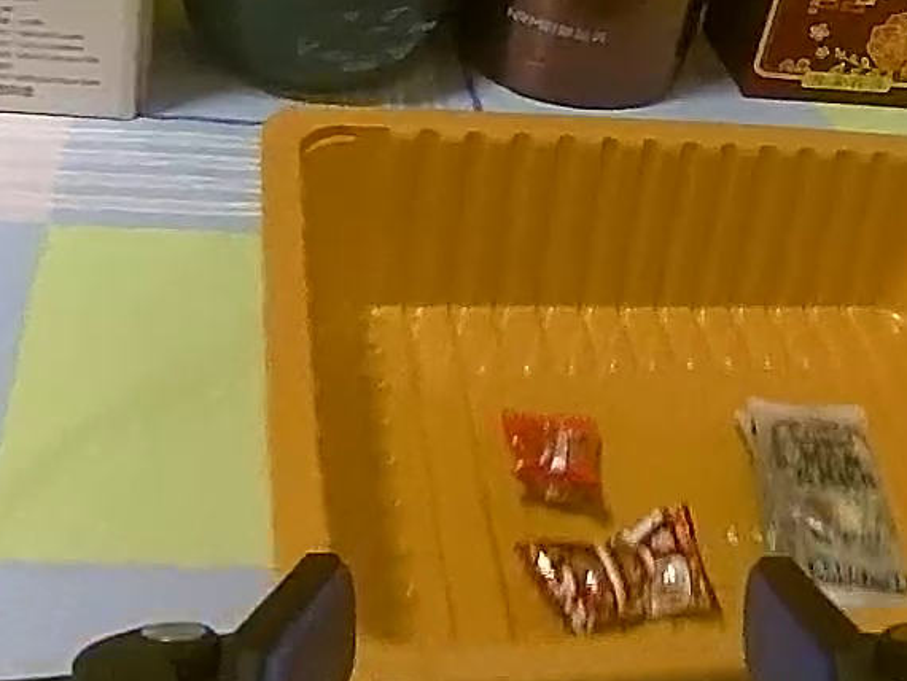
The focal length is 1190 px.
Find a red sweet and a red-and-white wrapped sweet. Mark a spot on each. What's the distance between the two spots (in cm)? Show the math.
Red sweet: pixel (556, 459), depth ~ 34.8 cm
Red-and-white wrapped sweet: pixel (622, 575), depth ~ 32.6 cm
Offset across the image ~ 3.5 cm
Depth offset = 34.8 - 32.6 = 2.2 cm
Total distance = sqrt(offset across the image**2 + depth offset**2) = sqrt(3.5**2 + 2.2**2) = 4.1 cm
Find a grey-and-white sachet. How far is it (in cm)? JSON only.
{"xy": [826, 503], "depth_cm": 34.0}
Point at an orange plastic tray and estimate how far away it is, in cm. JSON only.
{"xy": [667, 241], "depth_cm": 41.5}
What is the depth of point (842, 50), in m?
0.548
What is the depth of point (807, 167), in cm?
41.3
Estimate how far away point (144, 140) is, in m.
0.442
